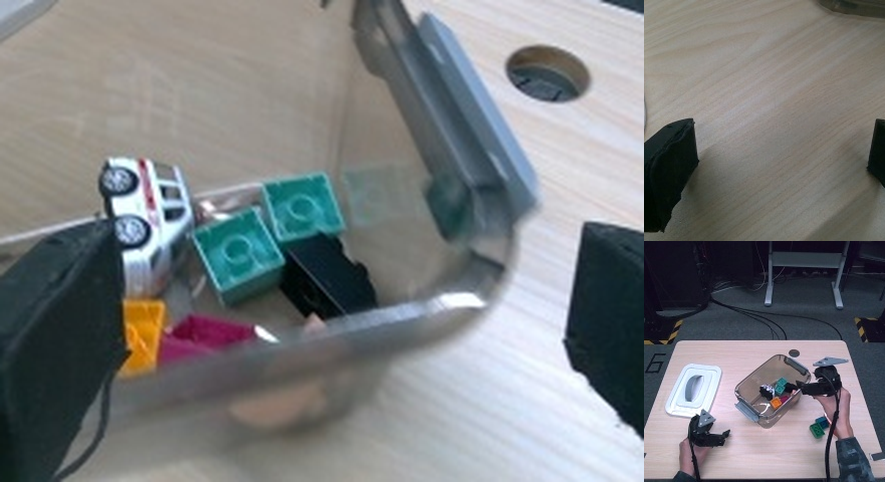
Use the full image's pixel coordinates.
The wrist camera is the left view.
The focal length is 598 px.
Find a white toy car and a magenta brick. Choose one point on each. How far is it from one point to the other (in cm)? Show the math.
White toy car: at (143, 214), depth: about 25.6 cm
Magenta brick: at (207, 335), depth: about 24.5 cm
Gap in the image plane: about 5.7 cm
Depth gap = 25.6 - 24.5 = 1.1 cm
Straight-line distance = sqrt(gap in the image plane^2 + depth gap^2) = sqrt(5.7^2 + 1.1^2) = 5.8 cm
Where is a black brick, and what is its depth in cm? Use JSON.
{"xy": [330, 278], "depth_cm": 24.7}
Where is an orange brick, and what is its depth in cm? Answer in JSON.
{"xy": [141, 335], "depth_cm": 24.6}
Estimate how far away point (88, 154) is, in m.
0.288
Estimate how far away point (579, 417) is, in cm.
24.6
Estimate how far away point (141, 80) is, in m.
0.261
